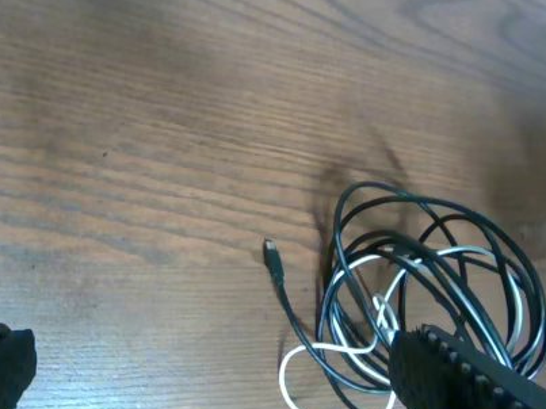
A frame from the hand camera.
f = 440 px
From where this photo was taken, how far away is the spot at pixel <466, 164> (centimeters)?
Approximately 45.5 cm.
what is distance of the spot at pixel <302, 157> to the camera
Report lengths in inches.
14.1 in from the camera.
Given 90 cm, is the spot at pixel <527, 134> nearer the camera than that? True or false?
true
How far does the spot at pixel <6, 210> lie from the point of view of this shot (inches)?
Its depth is about 9.7 in.
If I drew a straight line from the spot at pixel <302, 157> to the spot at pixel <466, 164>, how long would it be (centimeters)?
19.0 cm or so.
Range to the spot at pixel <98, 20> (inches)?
Its depth is about 11.2 in.
